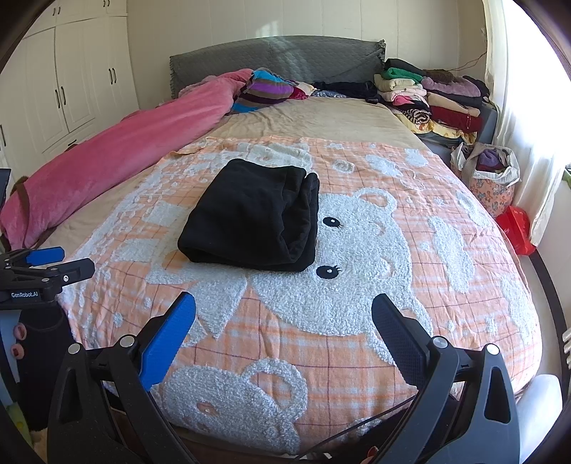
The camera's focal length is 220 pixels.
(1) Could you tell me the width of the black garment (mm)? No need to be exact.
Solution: 197 mm
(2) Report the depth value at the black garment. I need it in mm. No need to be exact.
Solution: Close to 297 mm.
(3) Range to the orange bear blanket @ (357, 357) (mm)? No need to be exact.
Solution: 215 mm, roughly.
